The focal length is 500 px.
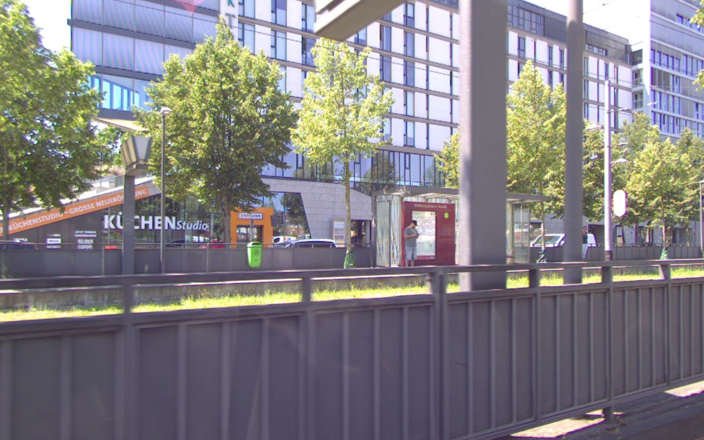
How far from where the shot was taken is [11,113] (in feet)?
37.7

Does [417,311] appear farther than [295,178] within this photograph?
No

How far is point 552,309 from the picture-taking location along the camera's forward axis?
9.65 feet

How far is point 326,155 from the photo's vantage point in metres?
16.8

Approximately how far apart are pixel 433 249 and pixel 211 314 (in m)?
11.9

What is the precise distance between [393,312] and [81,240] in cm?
861

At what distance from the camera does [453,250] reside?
19487 mm

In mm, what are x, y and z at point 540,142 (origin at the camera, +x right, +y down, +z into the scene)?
(1119, -446, 3054)

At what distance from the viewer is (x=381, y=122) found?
16.8 m

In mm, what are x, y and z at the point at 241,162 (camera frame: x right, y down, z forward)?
(-5746, -2854, 25353)

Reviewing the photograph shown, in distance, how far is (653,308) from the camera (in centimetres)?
364

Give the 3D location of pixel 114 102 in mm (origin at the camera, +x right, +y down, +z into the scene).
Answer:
(-6134, -2926, 12445)

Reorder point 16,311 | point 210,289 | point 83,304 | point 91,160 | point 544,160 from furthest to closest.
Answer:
point 91,160
point 210,289
point 83,304
point 16,311
point 544,160

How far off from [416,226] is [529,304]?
1486 cm

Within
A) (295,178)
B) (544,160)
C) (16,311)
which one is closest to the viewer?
(544,160)

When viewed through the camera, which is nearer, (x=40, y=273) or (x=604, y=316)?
(x=604, y=316)

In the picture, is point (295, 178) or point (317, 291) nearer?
point (317, 291)

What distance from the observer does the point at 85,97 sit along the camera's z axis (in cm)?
1241

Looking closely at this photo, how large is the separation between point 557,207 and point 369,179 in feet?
148

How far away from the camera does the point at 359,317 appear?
831cm

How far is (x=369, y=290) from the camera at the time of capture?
12202mm

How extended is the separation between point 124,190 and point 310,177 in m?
15.9

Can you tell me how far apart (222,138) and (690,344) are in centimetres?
2217
